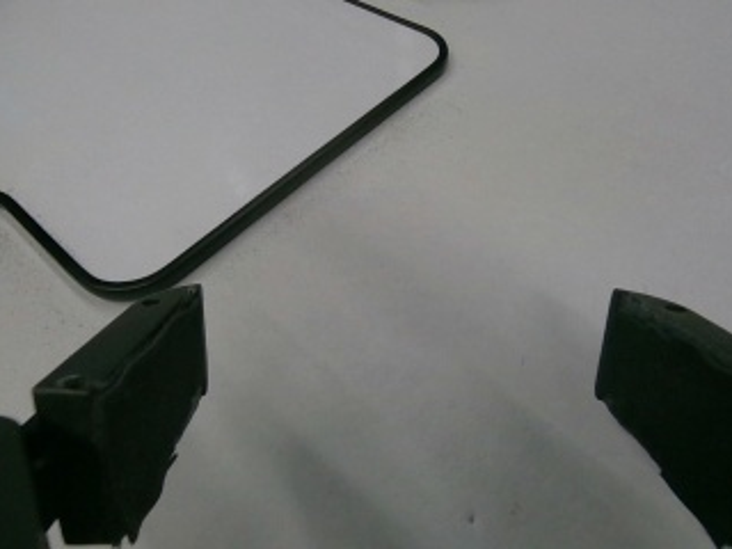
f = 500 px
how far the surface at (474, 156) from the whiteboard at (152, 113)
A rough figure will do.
0.12 m
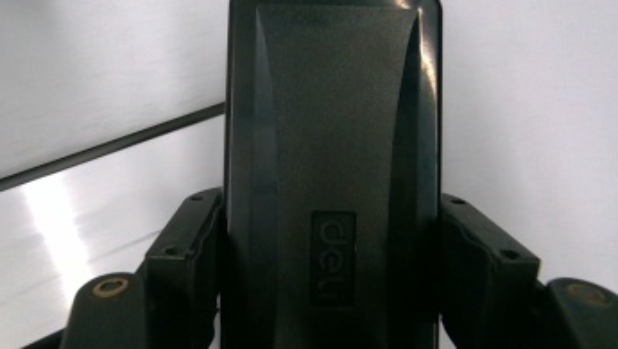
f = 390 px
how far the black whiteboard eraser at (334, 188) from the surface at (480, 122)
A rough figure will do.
0.08 m
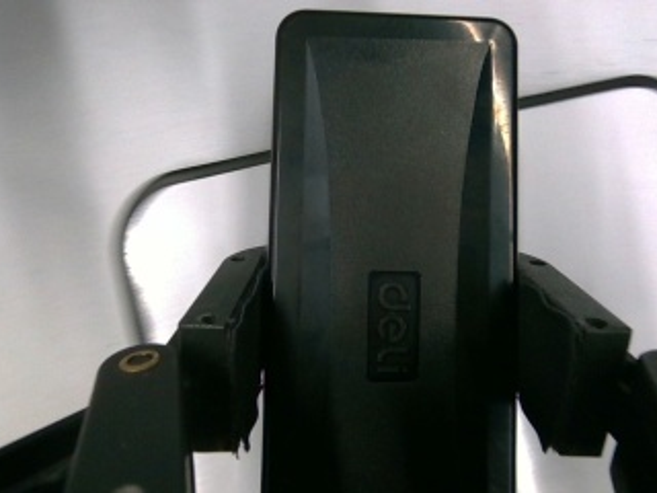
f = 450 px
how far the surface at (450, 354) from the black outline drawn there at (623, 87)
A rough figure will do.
0.10 m
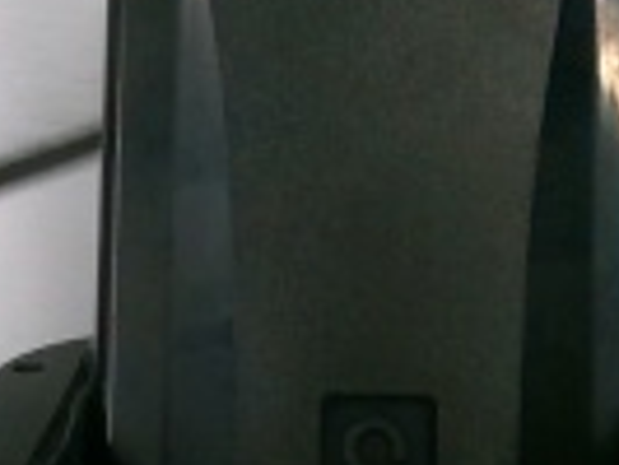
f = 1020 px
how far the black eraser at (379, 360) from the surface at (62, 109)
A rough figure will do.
0.06 m
